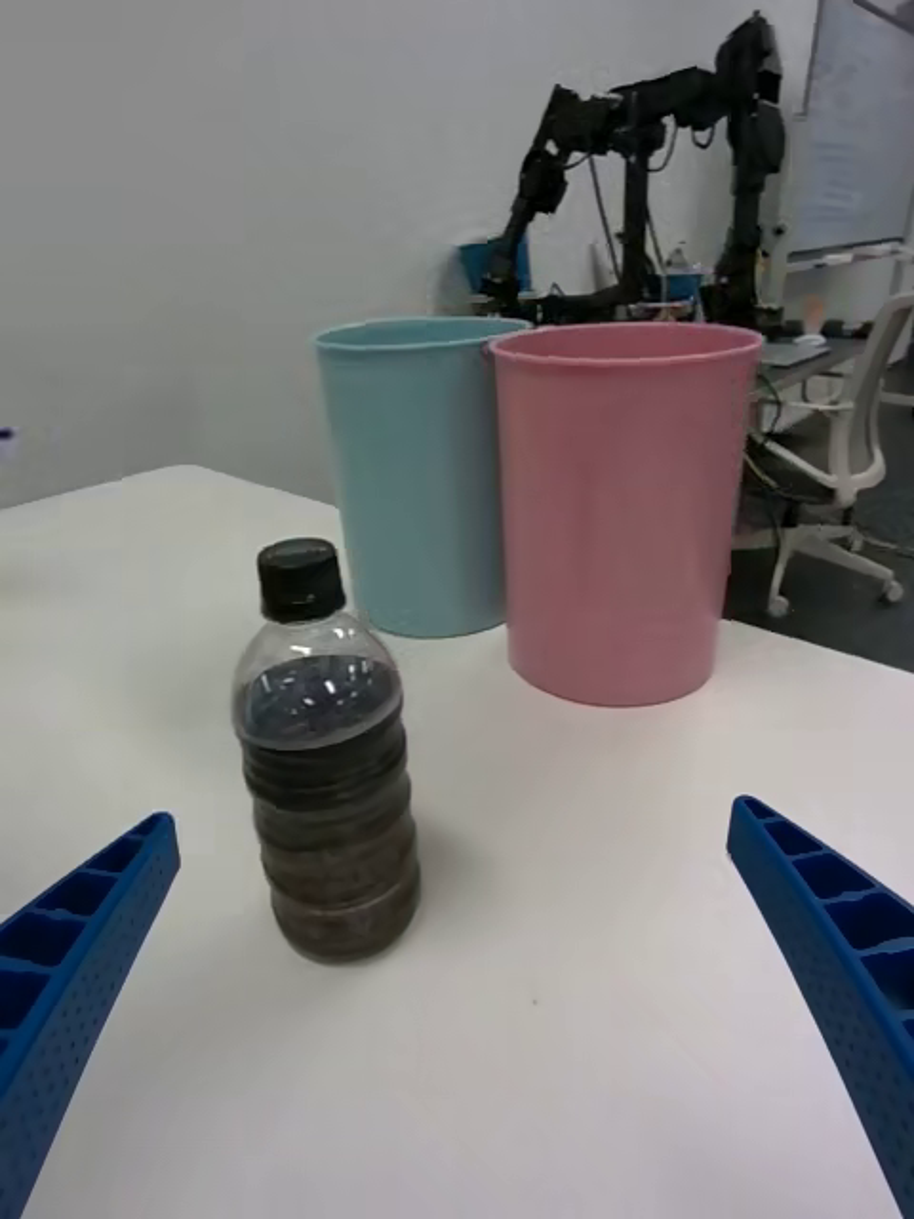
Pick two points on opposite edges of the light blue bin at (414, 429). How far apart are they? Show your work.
Real span ≈ 26.6 cm
Edge pixels: (419, 319), (419, 635)
Apparent span = 635 − 319 = 316 px
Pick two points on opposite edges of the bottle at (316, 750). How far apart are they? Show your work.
Real span ≈ 6.3 cm
Edge pixels: (244, 757), (405, 742)
Apparent span = √((405 − 244)² + (757 − 742)²) = 162 px
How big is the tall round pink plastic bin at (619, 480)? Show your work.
Real span ≈ 26.5 cm
Edge pixels: (625, 325), (646, 704)
Apparent span = √((646 − 625)² + (704 − 325)²) = 380 px
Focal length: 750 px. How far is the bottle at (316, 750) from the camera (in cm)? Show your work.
Depth = focal length × real span ÷ apparent span = 750 × 6.3 ÷ 162 = 29.2 cm
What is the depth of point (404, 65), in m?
1.770
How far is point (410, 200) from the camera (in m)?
1.896
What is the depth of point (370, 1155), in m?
0.258
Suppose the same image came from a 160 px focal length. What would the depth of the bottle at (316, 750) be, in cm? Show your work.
Depth = focal length × real span ÷ apparent span = 160 × 6.3 ÷ 162 = 6.2 cm
